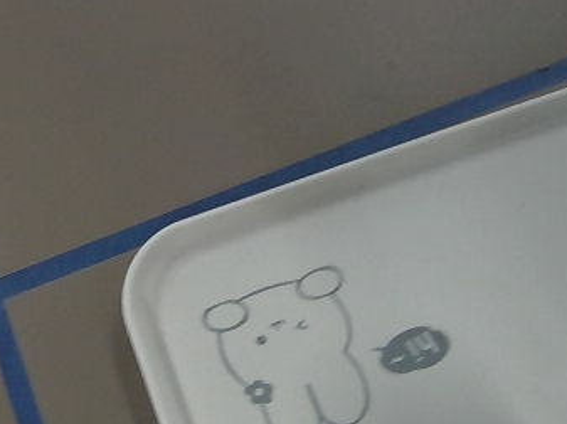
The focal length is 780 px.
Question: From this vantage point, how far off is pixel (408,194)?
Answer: 33.8 centimeters, roughly.

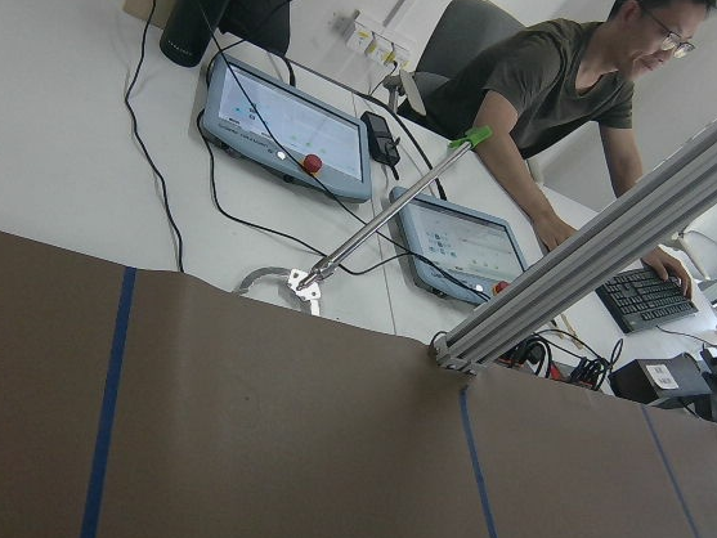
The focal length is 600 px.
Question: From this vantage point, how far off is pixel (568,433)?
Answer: 79.5 centimeters, roughly.

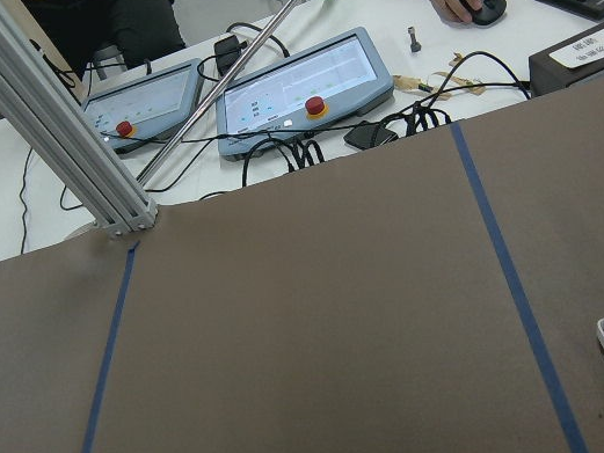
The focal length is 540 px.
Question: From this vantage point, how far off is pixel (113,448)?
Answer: 47.3 centimeters, roughly.

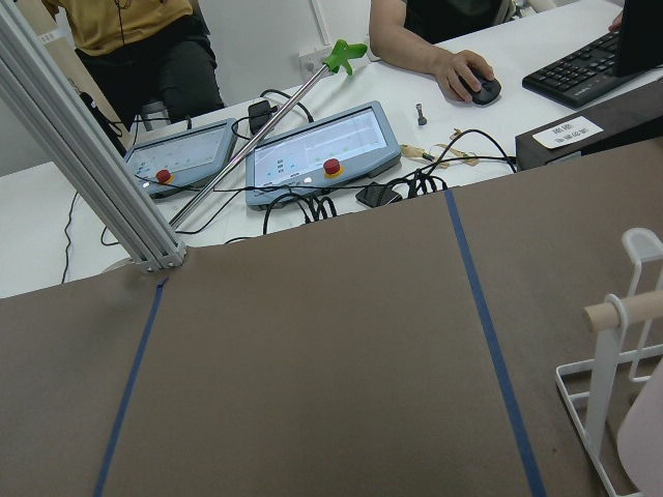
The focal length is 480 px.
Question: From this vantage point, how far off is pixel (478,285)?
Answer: 49.8 centimeters, roughly.

